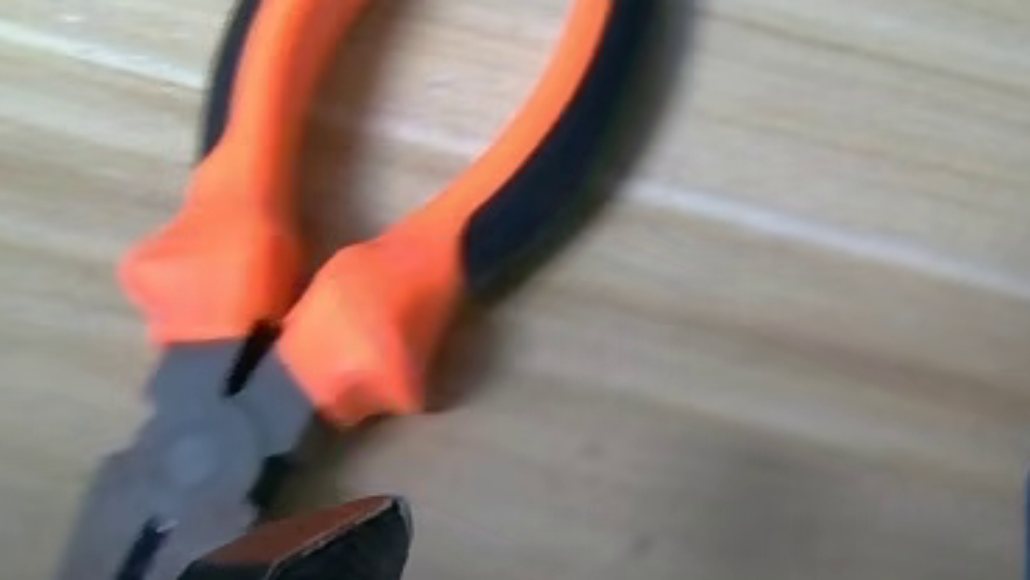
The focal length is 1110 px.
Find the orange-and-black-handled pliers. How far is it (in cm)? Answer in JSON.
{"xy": [261, 362], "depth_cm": 14.1}
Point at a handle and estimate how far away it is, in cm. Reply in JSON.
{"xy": [368, 326], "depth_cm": 13.9}
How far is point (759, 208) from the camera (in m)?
0.16
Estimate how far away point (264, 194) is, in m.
0.15
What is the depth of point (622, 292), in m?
0.15
